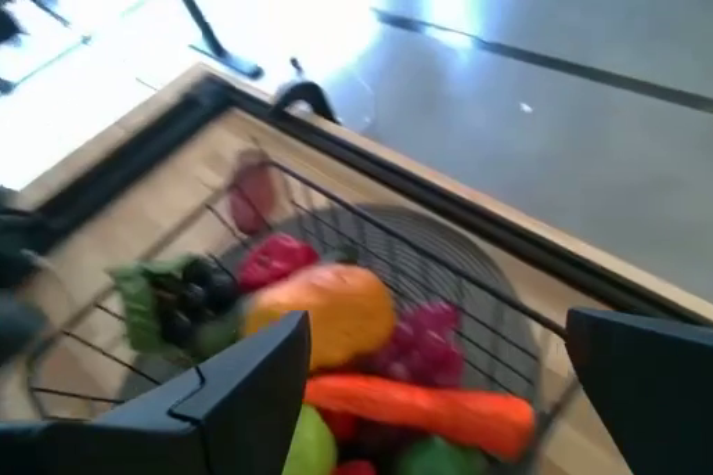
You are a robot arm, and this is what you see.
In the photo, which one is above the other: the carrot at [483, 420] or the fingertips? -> the fingertips
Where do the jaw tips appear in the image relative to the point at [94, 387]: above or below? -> above
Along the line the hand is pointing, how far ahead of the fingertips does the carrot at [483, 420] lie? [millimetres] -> 110 mm
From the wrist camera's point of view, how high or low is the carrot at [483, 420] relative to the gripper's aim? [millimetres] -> down: 125 mm
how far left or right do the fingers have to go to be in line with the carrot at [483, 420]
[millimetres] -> right: 38 mm
